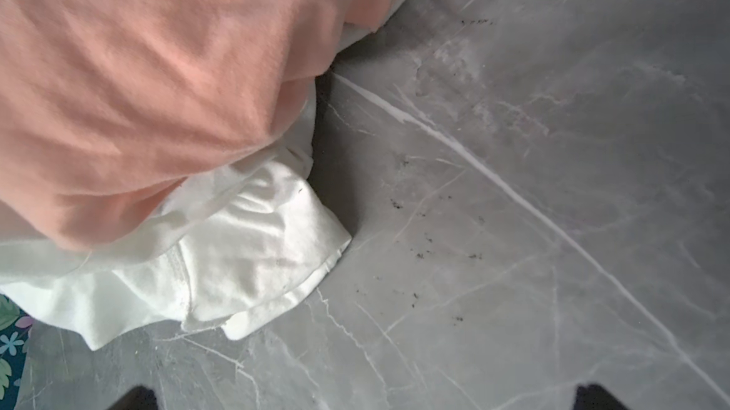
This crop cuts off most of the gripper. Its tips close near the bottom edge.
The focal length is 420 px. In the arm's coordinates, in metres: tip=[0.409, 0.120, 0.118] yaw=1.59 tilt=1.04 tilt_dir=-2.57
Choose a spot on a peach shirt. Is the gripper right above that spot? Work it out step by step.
Peach shirt: pixel (123, 51)
Going straight down, the gripper lands at: (529, 373)
Gap right in the image: about -0.062 m
Gap up in the image: about 0.095 m
Image right, in the arm's axes = (cos(yaw), sin(yaw)) = (cos(1.59), sin(1.59)) = (-0.019, 1.000)
Image up, in the arm's axes = (-sin(yaw), cos(yaw)) = (-1.000, -0.019)
Move = gap right * image right + gap up * image up = -0.062 * (-0.019, 1.000) + 0.095 * (-1.000, -0.019) = (-0.094, -0.064) m
New position = tip + move = (0.409, 0.120) + (-0.094, -0.064) = (0.315, 0.056) m
Length of the move = sqrt((-0.094)^2 + (-0.064)^2) = 0.114 m
Lined up (within 0.02 m)? 0.114 >= 0.02, so no
